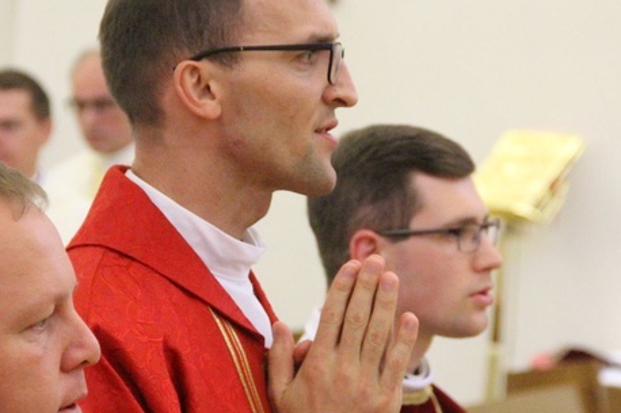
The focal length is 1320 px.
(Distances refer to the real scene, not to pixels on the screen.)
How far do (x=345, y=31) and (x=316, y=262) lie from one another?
7.57ft

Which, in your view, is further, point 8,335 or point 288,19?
point 288,19

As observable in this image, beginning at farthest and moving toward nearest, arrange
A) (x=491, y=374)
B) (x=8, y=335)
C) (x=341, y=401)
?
1. (x=491, y=374)
2. (x=341, y=401)
3. (x=8, y=335)

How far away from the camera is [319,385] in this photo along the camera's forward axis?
7.53 feet

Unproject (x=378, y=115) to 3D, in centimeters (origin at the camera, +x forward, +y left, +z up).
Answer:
(855, -44, 59)

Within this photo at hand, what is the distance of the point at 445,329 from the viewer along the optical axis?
315 centimetres

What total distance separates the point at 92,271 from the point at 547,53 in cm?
644

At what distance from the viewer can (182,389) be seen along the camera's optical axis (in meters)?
2.22

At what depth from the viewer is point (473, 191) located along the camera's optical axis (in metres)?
3.36

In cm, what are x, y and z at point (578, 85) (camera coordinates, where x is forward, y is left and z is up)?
(830, -168, 76)

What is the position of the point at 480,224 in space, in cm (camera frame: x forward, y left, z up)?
(332, -43, -4)

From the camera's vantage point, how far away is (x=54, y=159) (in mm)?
8929

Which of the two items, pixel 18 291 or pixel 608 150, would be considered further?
pixel 608 150

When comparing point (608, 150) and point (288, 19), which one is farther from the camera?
point (608, 150)

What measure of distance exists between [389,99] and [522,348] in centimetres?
182

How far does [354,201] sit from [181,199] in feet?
2.97

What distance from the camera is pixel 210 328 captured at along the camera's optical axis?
232cm

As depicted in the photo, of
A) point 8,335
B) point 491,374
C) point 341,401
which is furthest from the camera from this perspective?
point 491,374

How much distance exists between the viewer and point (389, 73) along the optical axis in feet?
28.3

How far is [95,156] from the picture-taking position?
6.78 m

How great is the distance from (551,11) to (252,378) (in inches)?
253

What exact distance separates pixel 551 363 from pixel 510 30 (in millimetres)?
2166

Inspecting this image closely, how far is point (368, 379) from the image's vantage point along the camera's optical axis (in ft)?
7.56
